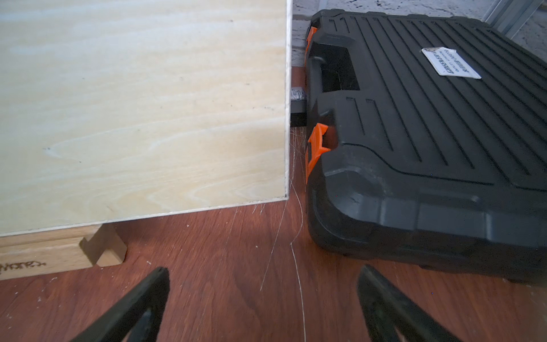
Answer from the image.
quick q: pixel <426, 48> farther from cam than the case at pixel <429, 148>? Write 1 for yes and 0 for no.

1

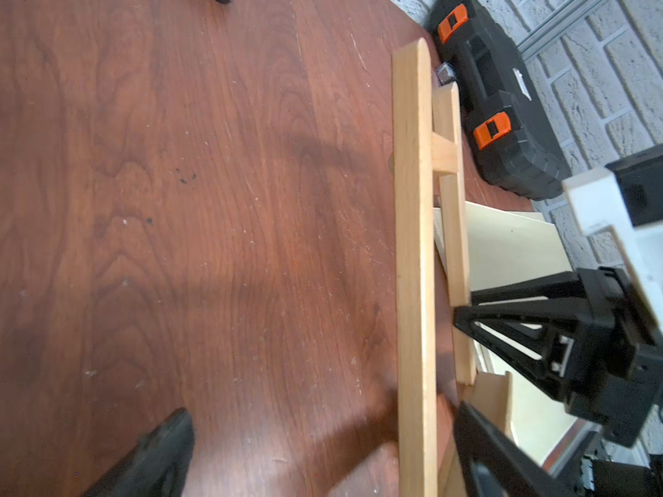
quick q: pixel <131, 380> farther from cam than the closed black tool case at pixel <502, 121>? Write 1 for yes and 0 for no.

0

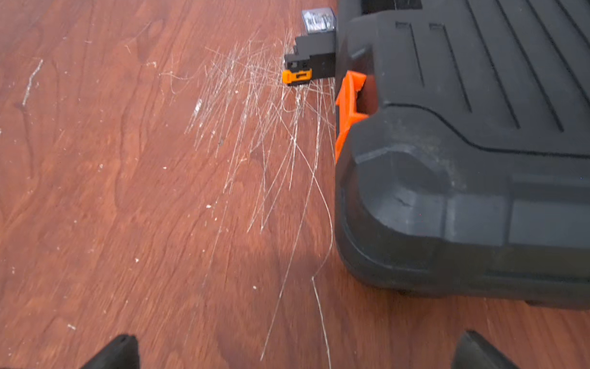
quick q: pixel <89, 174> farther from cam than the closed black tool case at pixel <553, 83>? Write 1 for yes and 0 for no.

1

